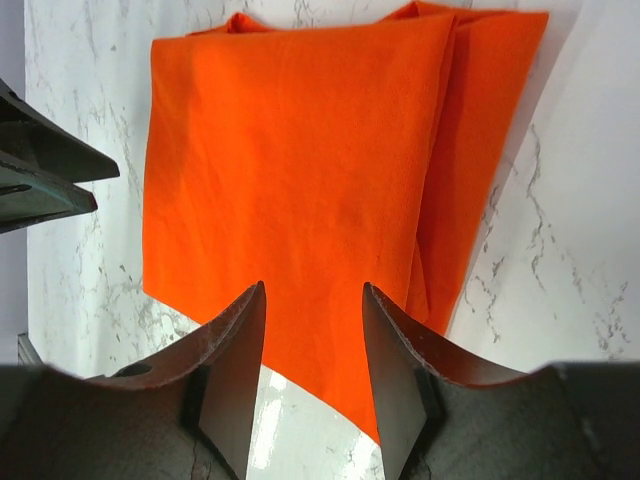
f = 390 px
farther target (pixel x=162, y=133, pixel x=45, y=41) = pixel x=45, y=41
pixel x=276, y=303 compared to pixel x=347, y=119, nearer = pixel x=347, y=119
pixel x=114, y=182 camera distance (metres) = 0.421
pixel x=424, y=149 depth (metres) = 0.173
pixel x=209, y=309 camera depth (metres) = 0.275
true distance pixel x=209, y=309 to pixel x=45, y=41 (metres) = 0.479
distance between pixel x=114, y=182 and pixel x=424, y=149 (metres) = 0.366
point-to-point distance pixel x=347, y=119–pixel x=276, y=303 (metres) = 0.119
